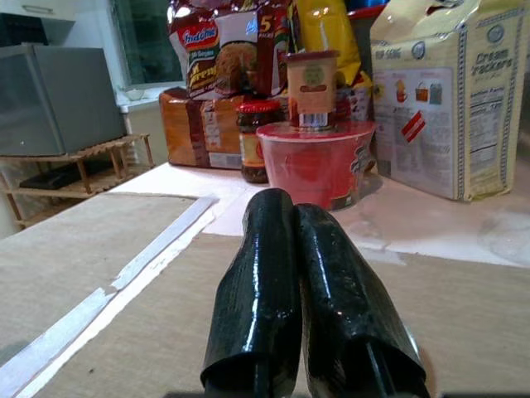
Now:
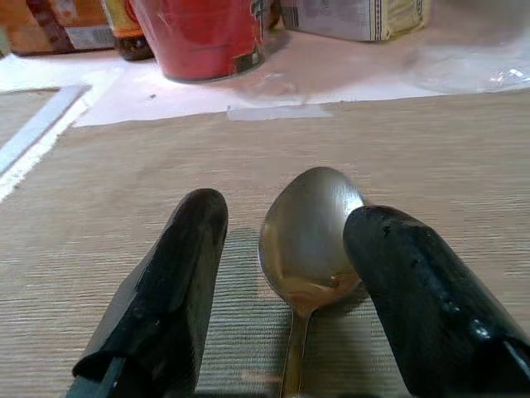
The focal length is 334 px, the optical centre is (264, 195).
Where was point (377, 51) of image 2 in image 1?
[458, 210]
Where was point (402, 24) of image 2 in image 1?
[485, 189]
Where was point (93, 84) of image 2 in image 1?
[220, 199]
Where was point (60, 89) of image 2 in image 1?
[197, 198]
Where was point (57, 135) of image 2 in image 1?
[192, 237]
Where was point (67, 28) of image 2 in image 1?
[210, 152]
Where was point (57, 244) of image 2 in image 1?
[184, 323]
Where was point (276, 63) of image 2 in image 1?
[366, 206]
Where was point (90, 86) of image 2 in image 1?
[218, 200]
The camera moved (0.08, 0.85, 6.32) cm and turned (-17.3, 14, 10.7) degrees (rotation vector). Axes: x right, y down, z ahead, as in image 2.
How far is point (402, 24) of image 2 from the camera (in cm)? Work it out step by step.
Match in image 1: (485, 189)
Lens distortion: small
Corrected for the turn = (485, 189) rotated by (17.3, -14, -10.7) degrees = (379, 59)
Disparity in y = 59 - 24 = 35 px
Pixels from centre = 59 - 195 = -136 px
Depth = (focal length × move down - pixels from centre × move ahead) / disparity = (334 × 0.85 - (-136) × 6.32) / 35 = (283.9 - (-859.52)) / 35 = 1143.42 / 35 = 32.7 cm
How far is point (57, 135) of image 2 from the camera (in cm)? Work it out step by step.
Match in image 1: (192, 237)
Lens distortion: small
Corrected for the turn = (192, 237) rotated by (17.3, -14, -10.7) degrees = (100, 157)
Disparity in x = 100 - 57 = 43 px
Pixels from centre = 100 - 264 = -164 px
Depth = (focal length × move right - pixels from centre × move ahead) / disparity = (334 × 0.08 - (-164) × 6.32) / 43 = (26.72 - (-1036.48)) / 43 = 1063.2 / 43 = 24.7 cm
